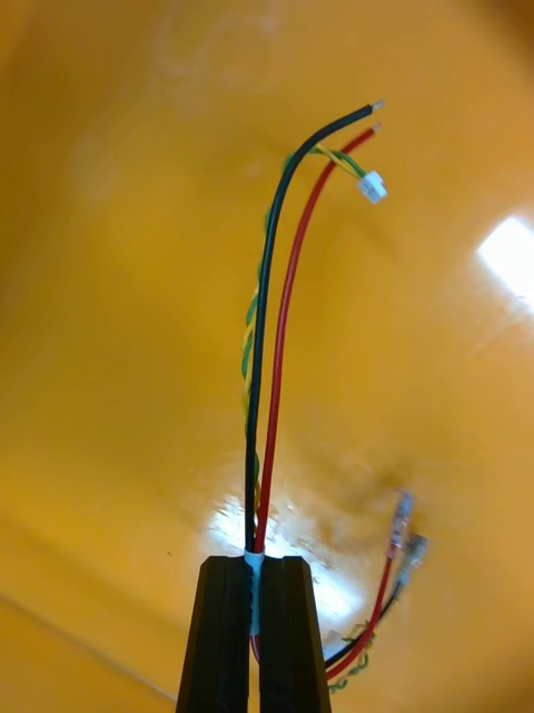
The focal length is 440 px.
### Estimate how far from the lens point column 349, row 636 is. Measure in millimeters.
The range from the camera to point column 349, row 636 is 177 mm.

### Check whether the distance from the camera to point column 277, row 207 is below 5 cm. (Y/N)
N

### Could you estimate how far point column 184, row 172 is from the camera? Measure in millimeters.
Point column 184, row 172 appears at a camera distance of 119 mm.

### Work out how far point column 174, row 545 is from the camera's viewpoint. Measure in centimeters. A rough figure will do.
Measured from the camera, point column 174, row 545 is 17 cm away.

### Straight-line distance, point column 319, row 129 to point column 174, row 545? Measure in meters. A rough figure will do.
Between point column 319, row 129 and point column 174, row 545, the distance is 0.15 m.

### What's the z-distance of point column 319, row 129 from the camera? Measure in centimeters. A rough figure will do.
In camera coordinates, point column 319, row 129 has a depth of 11 cm.

